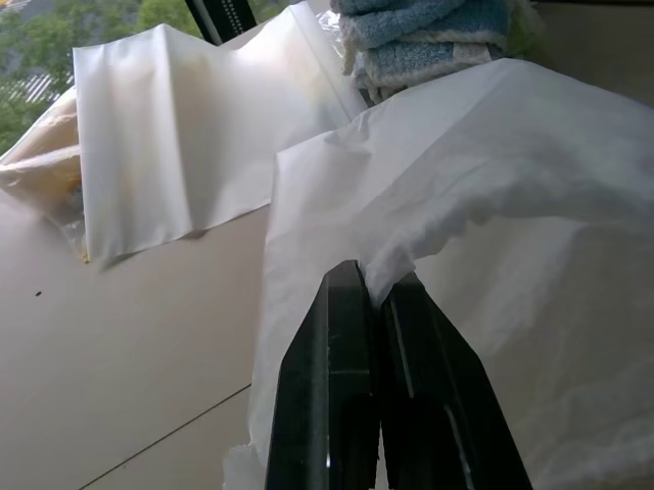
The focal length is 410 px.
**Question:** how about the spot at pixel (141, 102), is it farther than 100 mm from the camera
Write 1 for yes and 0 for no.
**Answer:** 1

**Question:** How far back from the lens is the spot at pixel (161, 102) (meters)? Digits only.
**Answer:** 0.280

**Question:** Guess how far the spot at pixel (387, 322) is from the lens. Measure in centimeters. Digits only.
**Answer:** 7.0

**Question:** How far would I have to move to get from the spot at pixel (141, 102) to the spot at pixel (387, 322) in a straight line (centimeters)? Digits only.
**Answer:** 27.9

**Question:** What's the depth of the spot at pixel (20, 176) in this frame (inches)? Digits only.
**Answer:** 11.3

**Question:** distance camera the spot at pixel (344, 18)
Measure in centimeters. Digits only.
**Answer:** 28.5

